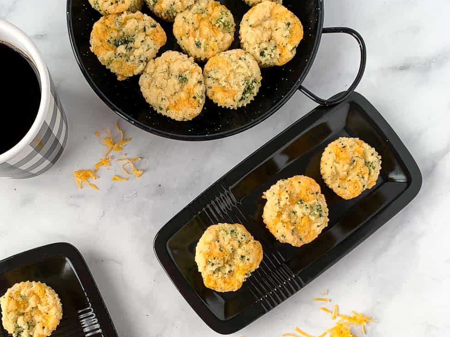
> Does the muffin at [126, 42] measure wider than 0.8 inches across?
Yes
